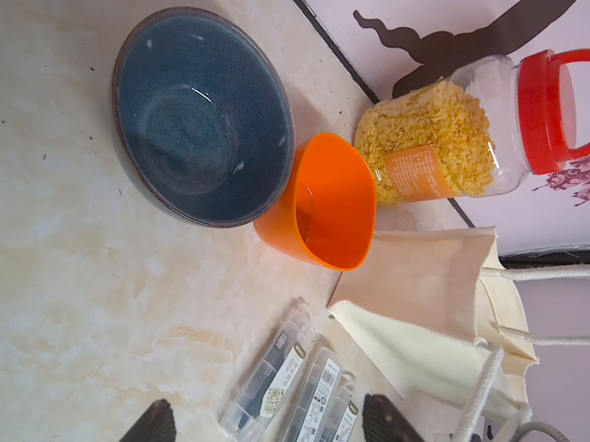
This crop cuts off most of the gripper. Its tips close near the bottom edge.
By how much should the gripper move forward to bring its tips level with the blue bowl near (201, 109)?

approx. 22.4 cm

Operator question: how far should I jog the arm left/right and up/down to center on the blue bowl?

5.5 cm to the left / 6.3 cm up

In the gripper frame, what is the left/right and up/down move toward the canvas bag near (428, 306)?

15.7 cm to the right / 10.0 cm down

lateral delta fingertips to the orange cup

5.8 cm to the right

